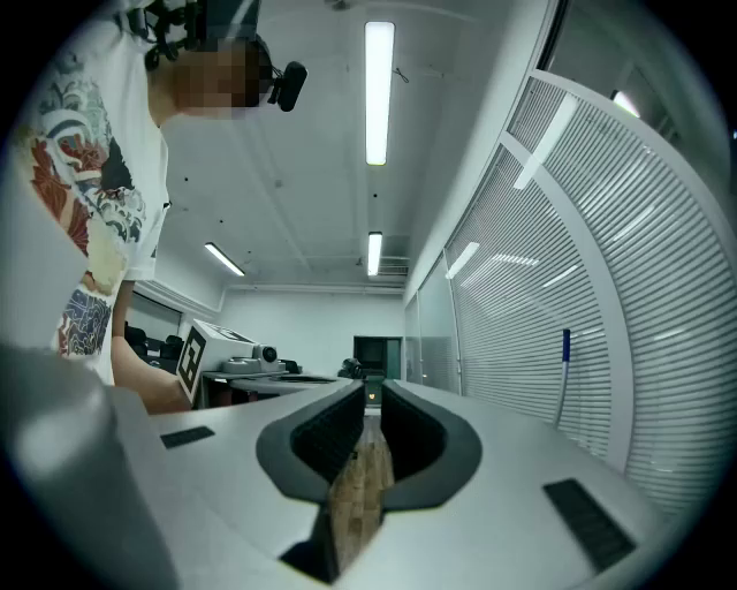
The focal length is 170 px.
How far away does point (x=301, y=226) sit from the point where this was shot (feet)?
10.4
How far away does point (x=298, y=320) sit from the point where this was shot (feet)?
13.6
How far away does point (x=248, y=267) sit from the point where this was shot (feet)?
13.8
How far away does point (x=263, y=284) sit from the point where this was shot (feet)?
14.0
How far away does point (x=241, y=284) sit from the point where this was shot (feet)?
13.8
